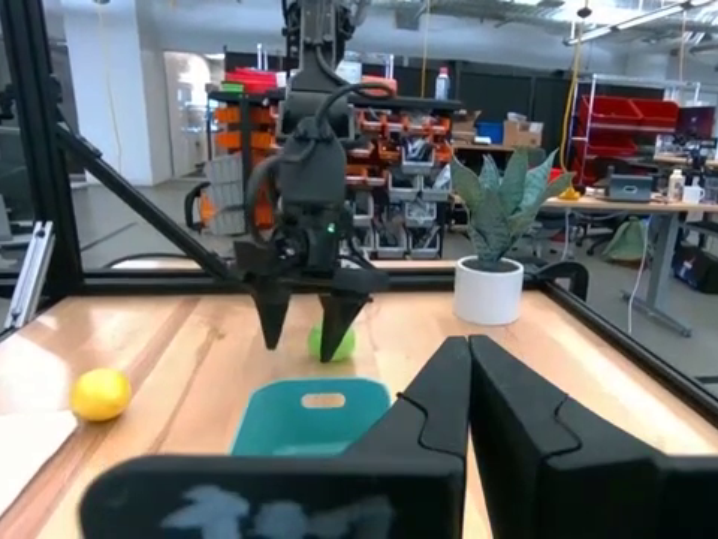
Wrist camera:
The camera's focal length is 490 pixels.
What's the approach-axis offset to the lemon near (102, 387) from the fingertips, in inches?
9.5 inches
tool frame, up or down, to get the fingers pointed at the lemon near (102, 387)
Down
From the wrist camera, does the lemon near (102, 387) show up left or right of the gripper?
Left
